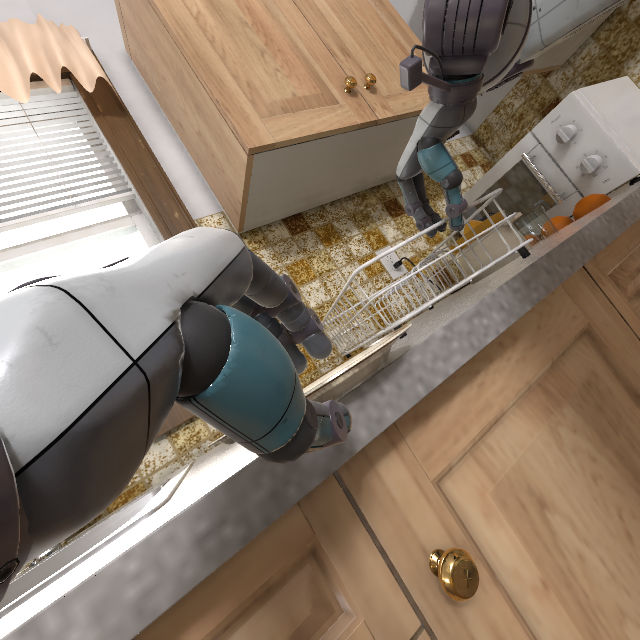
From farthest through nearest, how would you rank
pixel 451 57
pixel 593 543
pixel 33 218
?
pixel 33 218 → pixel 451 57 → pixel 593 543

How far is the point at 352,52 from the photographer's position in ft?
3.048

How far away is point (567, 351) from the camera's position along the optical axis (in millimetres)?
412

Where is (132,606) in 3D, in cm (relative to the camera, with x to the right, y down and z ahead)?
(-10.2, 15.6, 17.1)

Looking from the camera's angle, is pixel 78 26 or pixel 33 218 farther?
pixel 78 26

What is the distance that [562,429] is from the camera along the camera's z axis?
35.8 cm

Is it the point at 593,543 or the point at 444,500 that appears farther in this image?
the point at 593,543

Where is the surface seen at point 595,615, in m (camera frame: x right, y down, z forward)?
(0.260, 0.279, 0.296)

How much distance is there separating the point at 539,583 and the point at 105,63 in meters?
1.610

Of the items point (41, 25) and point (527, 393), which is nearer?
point (527, 393)

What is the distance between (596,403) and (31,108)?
158.3 cm

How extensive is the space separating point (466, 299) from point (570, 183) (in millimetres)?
685

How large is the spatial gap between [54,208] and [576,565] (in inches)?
48.49

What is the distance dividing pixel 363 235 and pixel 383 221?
0.119 meters

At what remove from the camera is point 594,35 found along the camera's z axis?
1.107 meters

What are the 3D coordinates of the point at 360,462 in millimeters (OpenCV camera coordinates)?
(35, 125, 274)

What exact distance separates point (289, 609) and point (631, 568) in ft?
1.187

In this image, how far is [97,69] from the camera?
0.883 m

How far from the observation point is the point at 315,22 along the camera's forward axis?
0.909 m

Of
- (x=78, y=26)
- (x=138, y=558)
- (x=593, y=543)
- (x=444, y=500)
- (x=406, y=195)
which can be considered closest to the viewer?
(x=138, y=558)

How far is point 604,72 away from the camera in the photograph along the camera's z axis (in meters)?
1.126

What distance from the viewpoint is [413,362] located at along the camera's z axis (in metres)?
0.277

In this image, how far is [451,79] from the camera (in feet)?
1.244
